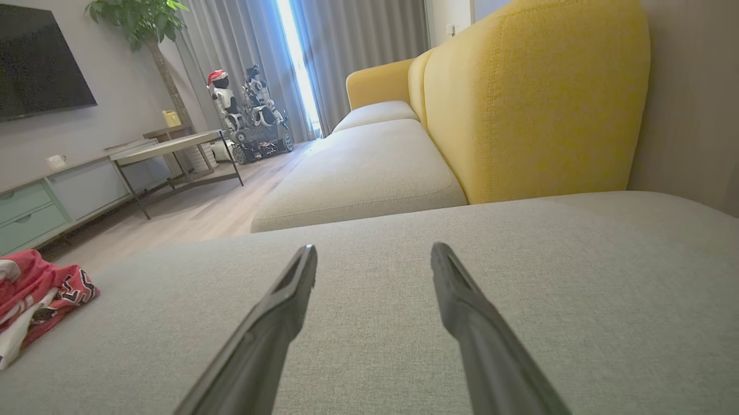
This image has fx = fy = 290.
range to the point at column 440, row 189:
0.7 metres.
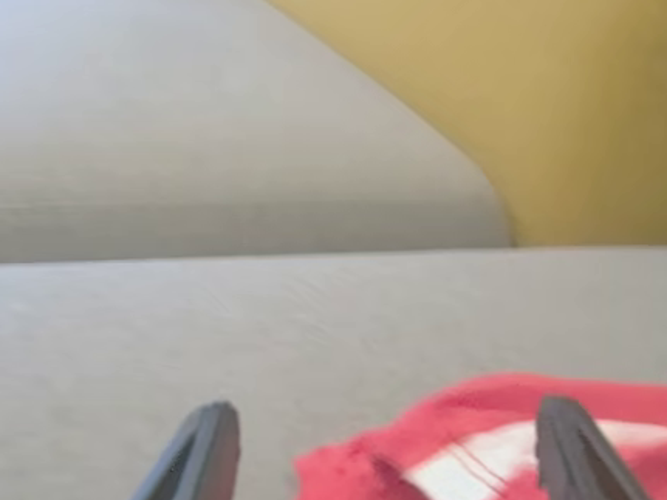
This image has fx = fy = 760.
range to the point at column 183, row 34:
0.9 metres.
